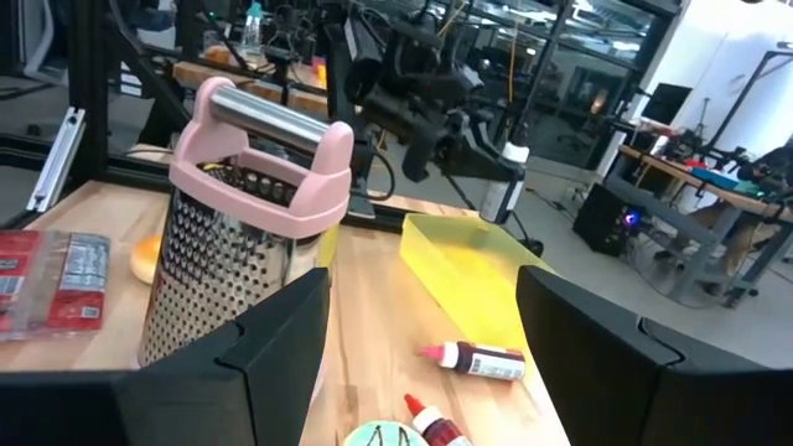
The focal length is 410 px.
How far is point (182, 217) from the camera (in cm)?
27.3
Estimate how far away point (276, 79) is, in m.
1.653
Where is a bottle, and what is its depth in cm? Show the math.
Location: (477, 359)
Opposite edges: (420, 351), (524, 367)
Size in the image = √((524 - 420)² + (367 - 351)²) = 105 px
Physical size ≈ 12.0 cm
Depth = focal length × physical size / size in the image = 410 × 12.0 / 105 = 46.9 cm
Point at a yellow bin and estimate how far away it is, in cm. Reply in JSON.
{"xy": [461, 253], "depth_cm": 74.1}
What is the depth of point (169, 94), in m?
0.579
